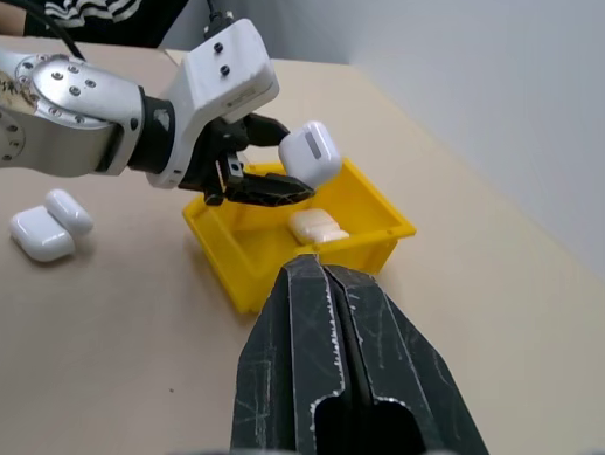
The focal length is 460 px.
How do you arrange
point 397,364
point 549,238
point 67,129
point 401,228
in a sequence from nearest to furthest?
point 397,364
point 67,129
point 401,228
point 549,238

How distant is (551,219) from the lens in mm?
661

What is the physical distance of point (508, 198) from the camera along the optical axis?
0.71 m

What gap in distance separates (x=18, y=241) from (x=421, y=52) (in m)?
0.69

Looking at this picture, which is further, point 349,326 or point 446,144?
point 446,144

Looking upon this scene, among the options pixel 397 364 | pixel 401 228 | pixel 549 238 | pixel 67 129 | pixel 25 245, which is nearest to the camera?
pixel 397 364

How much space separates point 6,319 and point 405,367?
1.090 feet

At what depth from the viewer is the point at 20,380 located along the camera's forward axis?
28.1 cm

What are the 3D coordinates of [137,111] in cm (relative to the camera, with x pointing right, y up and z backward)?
(-10.1, 7.0, -28.1)

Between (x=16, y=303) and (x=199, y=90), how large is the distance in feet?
0.66

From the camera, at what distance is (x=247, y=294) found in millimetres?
352

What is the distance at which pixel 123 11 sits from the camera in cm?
102.8

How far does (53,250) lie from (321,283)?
1.096 ft

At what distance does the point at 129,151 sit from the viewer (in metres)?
0.29

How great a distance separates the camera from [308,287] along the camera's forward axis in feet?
0.25

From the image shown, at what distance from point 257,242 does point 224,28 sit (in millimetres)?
209

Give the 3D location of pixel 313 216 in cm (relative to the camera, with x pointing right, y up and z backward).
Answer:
(1.1, 1.0, -47.2)

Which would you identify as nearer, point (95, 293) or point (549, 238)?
point (95, 293)

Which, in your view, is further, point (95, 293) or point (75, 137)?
point (95, 293)

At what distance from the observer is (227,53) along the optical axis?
0.920 ft

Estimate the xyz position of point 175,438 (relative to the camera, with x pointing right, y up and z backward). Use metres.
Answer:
(-0.082, -0.136, -0.288)

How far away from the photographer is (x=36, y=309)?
1.057 ft

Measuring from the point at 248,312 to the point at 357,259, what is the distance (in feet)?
0.35
